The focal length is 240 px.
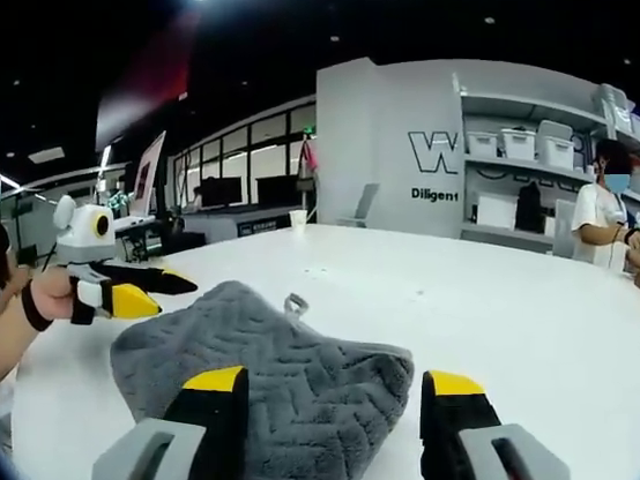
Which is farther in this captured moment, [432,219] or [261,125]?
[261,125]

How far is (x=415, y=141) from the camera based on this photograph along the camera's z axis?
234.0cm

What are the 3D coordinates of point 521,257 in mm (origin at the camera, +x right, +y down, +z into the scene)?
(636, 40, 579)

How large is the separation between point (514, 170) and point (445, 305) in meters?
2.398

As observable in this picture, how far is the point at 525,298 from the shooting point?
1.045 ft

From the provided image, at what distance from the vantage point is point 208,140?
16.631ft

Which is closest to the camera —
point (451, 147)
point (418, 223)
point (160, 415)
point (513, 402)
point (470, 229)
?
point (160, 415)

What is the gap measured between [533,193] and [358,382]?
234.9 centimetres

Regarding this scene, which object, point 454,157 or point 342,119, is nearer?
point 454,157

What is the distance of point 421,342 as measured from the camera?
0.799 ft

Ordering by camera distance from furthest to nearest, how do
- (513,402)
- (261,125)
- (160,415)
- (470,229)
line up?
1. (261,125)
2. (470,229)
3. (513,402)
4. (160,415)

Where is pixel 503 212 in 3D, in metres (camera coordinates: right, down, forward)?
(1.546, -0.270, 1.649)

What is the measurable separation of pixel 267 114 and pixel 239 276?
14.220 feet

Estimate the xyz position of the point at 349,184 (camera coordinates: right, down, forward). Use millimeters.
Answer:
(324, -627, 2666)

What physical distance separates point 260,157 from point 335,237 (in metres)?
3.917

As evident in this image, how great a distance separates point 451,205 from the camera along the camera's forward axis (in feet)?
7.443

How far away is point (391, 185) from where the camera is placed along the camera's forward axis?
2591 millimetres

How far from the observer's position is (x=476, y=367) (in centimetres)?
18.4

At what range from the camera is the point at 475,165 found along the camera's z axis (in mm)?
1983

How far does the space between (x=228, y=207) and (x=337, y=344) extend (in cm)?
312.4

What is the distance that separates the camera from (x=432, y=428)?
2.26 inches

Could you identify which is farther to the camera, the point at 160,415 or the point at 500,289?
the point at 500,289

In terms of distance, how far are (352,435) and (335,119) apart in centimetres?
293.3
